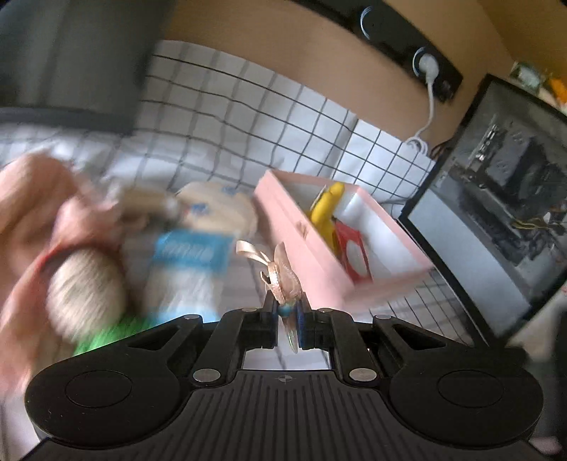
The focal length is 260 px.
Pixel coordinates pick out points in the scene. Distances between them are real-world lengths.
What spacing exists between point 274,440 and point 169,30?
1.358 feet

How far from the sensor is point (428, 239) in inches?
19.24

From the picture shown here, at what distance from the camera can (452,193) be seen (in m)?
0.447

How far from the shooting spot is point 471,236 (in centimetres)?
40.7

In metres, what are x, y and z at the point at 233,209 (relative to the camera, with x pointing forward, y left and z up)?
(0.266, 0.052, 0.027)

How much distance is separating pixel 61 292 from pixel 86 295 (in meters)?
0.019

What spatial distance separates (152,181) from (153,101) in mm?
109

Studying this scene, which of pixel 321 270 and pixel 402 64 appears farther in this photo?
pixel 402 64

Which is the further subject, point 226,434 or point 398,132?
point 398,132

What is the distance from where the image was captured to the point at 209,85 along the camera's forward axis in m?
0.320

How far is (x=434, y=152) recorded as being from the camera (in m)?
0.507

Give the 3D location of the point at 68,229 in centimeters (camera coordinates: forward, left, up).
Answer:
(14.3, 15.3, 0.4)

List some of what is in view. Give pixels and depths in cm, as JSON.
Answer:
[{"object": "black monitor", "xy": [496, 220], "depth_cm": 36.5}, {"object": "small peach ribbon bow", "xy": [280, 275], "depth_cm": 13.1}, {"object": "pink box", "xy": [319, 255], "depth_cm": 26.1}, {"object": "white plug", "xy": [425, 67], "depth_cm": 33.8}, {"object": "yellow plush", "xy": [324, 209], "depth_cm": 28.2}, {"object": "beige pouch", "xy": [216, 209], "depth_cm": 25.3}]

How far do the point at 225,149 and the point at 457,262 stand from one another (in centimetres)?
44.5

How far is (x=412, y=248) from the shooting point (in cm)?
37.1

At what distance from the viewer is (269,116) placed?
0.372 metres

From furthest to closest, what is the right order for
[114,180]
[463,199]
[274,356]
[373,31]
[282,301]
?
[463,199] > [373,31] > [114,180] > [274,356] > [282,301]

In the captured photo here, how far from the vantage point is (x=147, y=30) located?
16.0 cm
